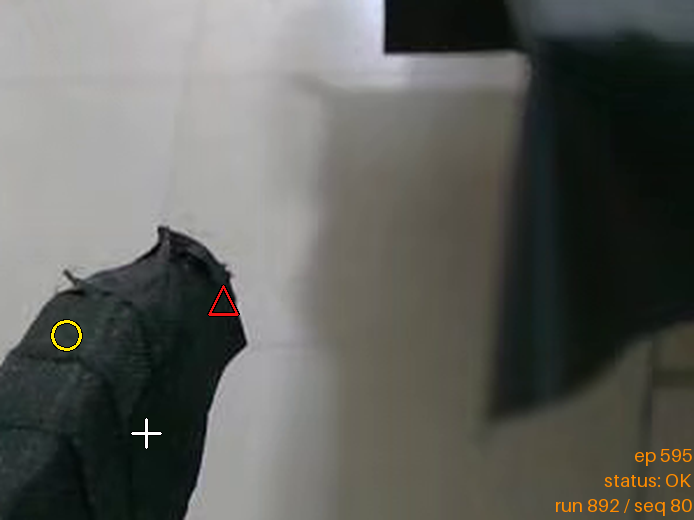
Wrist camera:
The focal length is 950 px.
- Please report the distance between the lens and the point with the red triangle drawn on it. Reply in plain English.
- Roughly 10.2 centimetres.
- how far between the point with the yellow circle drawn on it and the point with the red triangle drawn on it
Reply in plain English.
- Approximately 2.2 centimetres.
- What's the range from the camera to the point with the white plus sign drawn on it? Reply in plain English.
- 8.5 centimetres from the camera.
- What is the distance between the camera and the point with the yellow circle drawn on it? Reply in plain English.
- 8.3 centimetres.
